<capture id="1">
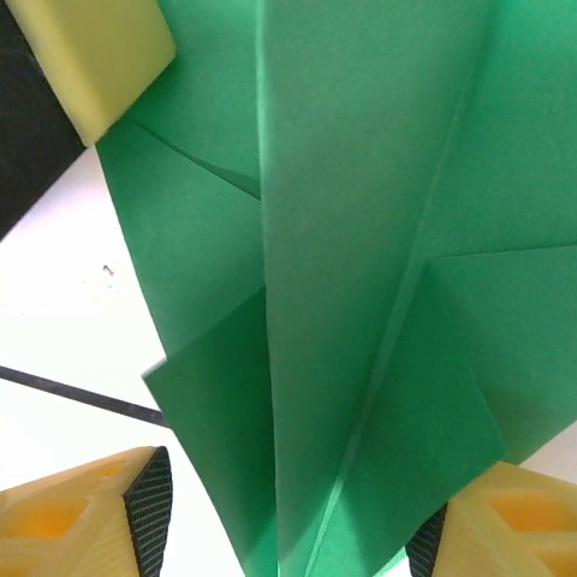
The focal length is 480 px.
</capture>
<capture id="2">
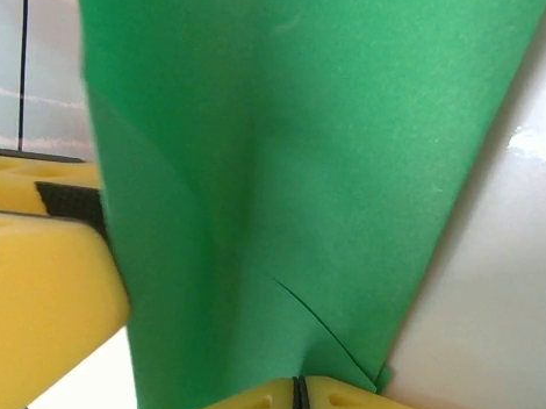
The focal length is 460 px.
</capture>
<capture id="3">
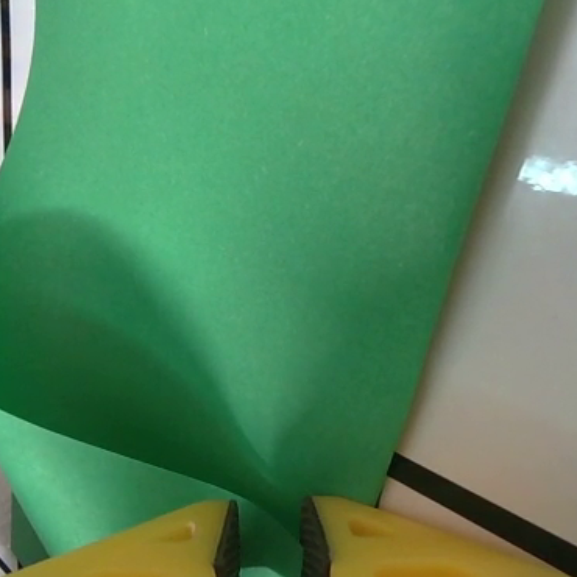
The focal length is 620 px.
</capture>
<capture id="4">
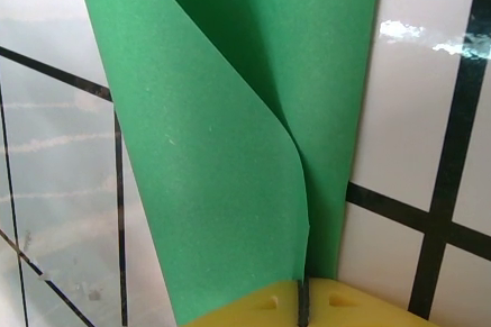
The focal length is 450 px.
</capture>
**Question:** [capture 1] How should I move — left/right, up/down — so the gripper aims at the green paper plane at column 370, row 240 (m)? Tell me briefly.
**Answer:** Translate 0.016m right and 0.042m up.

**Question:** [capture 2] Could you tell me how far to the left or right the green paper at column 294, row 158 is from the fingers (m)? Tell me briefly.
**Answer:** Probably 0.002m left.

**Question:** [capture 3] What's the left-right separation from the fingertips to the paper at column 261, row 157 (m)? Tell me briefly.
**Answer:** Looks like 0.002m left.

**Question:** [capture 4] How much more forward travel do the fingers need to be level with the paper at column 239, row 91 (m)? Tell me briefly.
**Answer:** Estimated 0.014m.

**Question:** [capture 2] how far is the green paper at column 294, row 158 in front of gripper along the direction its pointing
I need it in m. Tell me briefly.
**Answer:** Around 0.014m forward.

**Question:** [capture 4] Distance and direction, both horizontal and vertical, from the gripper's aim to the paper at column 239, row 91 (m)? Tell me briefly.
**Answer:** 0.013m left and 0.042m up in the gripper's own frame.

